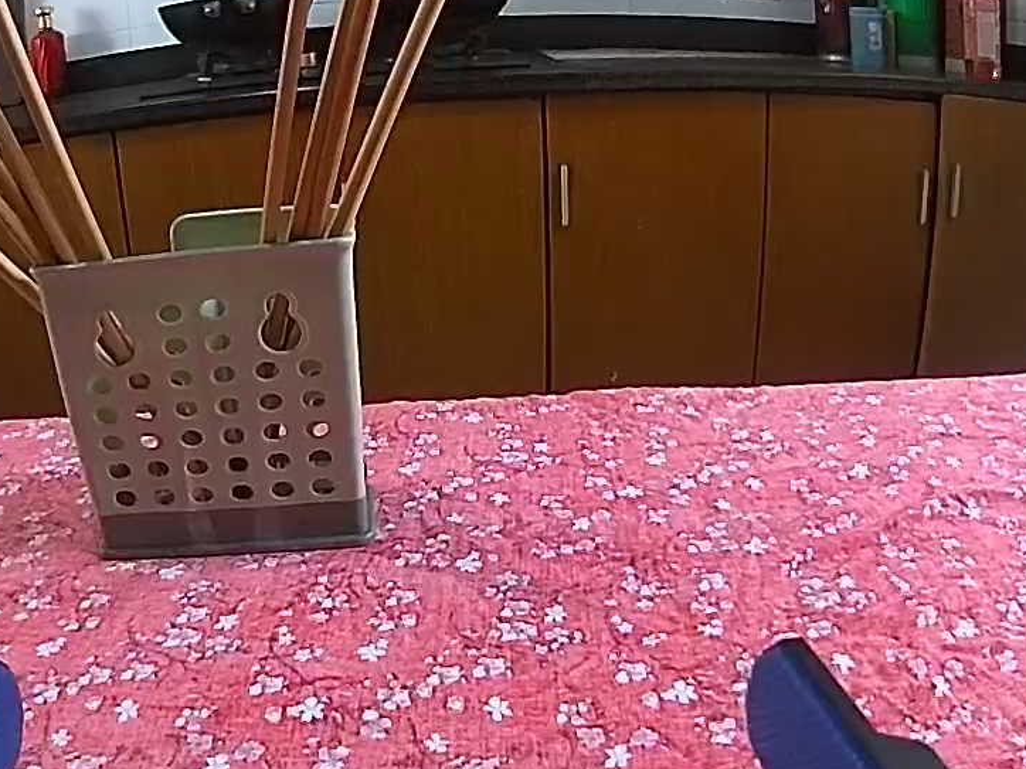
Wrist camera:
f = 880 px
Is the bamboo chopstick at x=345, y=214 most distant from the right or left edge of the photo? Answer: Right
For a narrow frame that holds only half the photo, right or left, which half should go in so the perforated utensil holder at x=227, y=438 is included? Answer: Left
